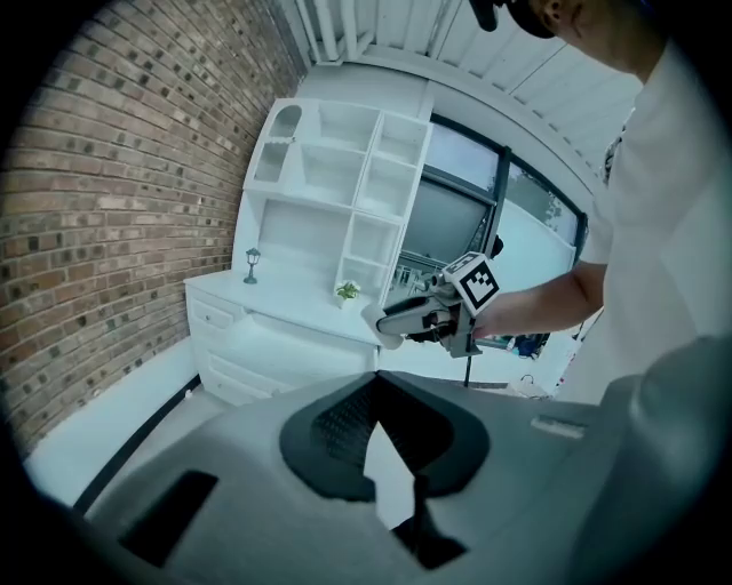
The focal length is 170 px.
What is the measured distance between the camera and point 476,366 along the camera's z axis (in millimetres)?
1536

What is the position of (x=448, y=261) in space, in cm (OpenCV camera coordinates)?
(77.3, -28.4, 157.2)

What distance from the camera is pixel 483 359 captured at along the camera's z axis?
1.596m

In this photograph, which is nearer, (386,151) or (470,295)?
(470,295)

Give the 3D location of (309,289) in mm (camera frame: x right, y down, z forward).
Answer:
(-350, -4, 981)

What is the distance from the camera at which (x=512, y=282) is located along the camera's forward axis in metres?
1.567

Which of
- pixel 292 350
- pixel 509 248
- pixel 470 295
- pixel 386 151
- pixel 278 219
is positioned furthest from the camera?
pixel 509 248

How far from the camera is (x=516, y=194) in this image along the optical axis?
1386 mm

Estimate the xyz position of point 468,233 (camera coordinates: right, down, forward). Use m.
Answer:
(0.970, -0.555, 1.507)

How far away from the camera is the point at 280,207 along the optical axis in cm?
112.0

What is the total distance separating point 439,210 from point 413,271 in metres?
0.627

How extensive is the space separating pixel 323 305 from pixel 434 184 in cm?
146.1

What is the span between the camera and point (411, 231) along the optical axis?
1.511 meters

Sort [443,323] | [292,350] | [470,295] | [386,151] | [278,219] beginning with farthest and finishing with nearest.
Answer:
[278,219] > [386,151] > [292,350] > [443,323] > [470,295]

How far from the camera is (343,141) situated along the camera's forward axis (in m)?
0.958

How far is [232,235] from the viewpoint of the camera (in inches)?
39.21

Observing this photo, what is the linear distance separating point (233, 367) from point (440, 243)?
66.76 inches

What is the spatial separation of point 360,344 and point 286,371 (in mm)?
296

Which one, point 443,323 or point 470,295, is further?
point 443,323

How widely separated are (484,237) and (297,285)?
5.500ft

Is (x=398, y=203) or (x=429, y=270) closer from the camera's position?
(x=398, y=203)

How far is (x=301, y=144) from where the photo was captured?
77.4 cm

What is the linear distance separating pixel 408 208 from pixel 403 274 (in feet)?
2.688
